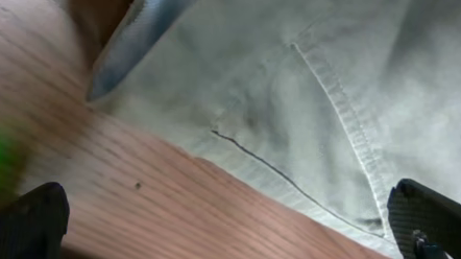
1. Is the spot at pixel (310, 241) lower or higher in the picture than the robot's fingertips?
Lower.
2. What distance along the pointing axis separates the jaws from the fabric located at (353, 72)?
Approx. 5.3cm.
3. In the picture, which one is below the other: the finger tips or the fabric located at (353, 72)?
The finger tips.
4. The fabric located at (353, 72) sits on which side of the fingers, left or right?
Right.
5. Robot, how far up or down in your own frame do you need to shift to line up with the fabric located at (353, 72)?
Up 1.5cm.
